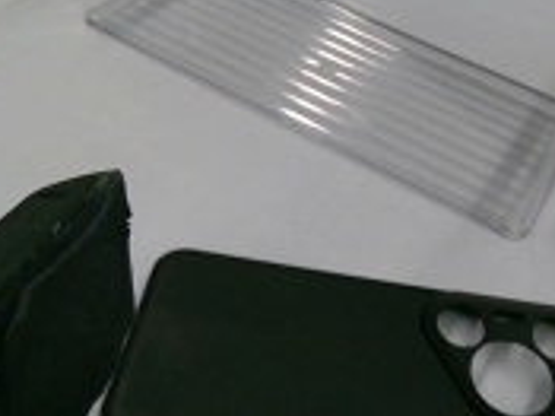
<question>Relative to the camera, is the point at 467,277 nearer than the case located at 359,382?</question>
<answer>no</answer>
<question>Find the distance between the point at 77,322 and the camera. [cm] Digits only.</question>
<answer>9.4</answer>
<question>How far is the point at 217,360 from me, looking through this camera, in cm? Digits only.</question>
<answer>23.4</answer>
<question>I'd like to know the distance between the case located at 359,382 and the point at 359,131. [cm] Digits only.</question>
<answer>12.9</answer>
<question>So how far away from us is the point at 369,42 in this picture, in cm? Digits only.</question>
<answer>26.9</answer>
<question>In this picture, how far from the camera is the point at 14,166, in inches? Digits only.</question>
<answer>11.9</answer>
